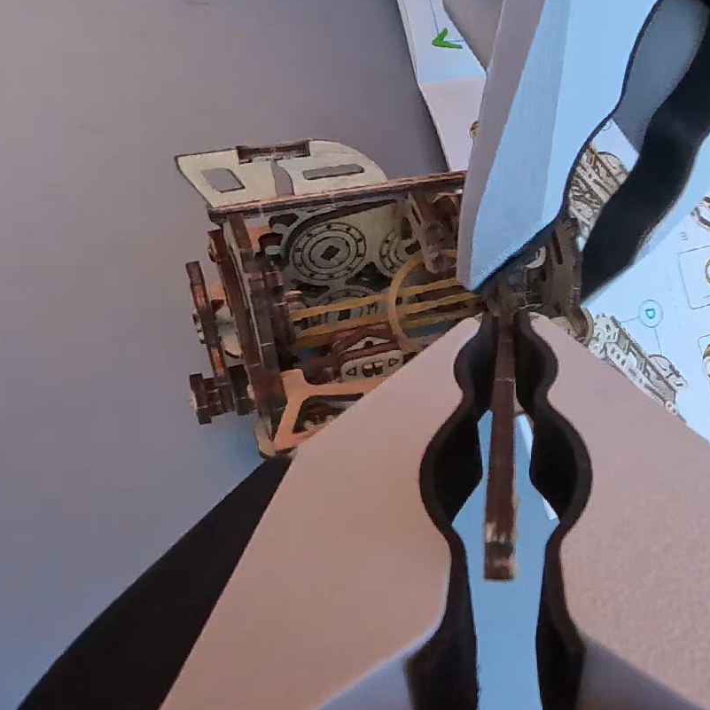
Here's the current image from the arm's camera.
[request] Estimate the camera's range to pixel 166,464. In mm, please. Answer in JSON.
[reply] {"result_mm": 213}
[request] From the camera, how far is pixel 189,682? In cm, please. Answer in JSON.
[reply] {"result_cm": 7.1}
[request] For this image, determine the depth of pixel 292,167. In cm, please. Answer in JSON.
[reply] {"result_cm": 16.0}
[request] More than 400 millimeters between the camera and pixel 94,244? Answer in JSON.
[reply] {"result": false}
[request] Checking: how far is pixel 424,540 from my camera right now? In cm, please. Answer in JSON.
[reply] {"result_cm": 8.2}
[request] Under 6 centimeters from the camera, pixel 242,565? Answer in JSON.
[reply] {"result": false}
